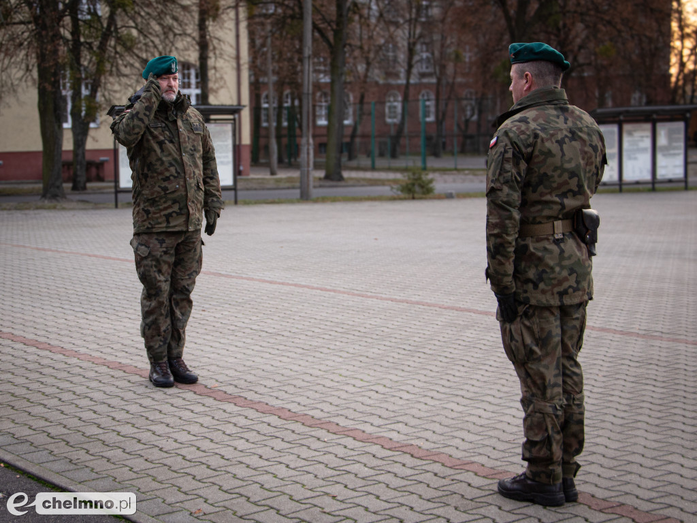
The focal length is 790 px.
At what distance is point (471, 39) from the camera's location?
106 feet

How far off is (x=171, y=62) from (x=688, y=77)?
4539 cm

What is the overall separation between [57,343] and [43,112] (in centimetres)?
1585

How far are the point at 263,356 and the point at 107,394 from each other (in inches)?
53.9

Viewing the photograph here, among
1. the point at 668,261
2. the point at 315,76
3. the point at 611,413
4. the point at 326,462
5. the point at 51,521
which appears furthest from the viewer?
the point at 315,76

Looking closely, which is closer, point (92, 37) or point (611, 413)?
point (611, 413)

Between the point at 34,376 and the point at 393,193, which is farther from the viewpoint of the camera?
the point at 393,193

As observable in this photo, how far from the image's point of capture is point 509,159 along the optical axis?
133 inches

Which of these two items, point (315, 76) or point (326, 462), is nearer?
point (326, 462)

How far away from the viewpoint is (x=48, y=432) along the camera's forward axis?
438cm

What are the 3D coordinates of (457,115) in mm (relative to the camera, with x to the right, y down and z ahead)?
(7962, -10641, 57219)

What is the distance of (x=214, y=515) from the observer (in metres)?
3.39

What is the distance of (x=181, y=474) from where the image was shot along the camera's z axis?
382 centimetres

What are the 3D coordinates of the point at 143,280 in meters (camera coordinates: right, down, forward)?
(-1.33, 0.13, 5.07)

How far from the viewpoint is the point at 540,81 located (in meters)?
3.48

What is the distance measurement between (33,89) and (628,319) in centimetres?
2885

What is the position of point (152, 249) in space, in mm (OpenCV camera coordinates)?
(-1256, -76, 5020)

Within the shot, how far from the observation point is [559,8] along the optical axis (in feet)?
90.1

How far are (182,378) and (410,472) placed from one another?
6.80 feet

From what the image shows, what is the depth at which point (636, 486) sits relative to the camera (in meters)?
3.73

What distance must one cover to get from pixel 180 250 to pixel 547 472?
2.82 metres

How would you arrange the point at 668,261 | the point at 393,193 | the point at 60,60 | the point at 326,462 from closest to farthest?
the point at 326,462 < the point at 668,261 < the point at 60,60 < the point at 393,193

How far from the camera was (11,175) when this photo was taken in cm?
3092
